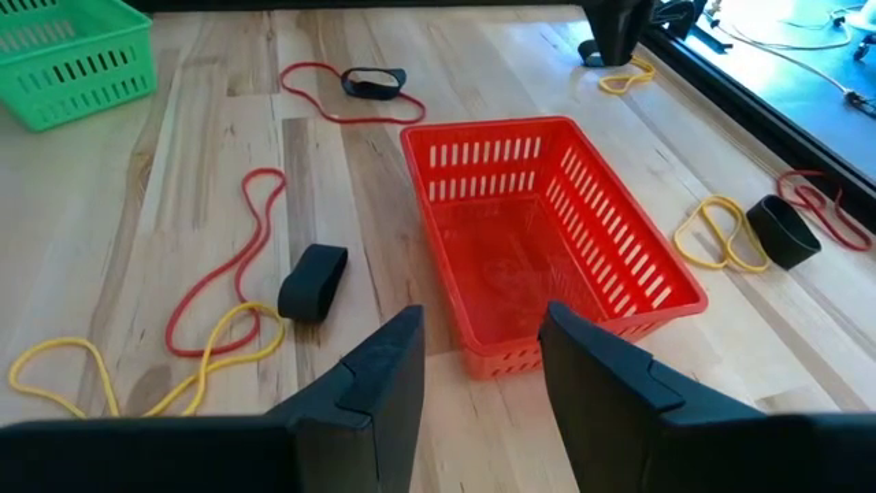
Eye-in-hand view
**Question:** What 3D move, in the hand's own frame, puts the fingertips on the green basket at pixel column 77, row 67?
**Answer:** Left by 0.271 m, up by 0.066 m, forward by 0.238 m.

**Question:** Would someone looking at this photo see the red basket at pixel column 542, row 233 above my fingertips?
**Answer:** Yes.

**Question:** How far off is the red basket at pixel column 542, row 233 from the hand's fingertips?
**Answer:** About 0.192 m.

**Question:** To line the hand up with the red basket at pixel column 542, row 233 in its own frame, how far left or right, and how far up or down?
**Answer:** Right by 0.051 m, down by 0.037 m.

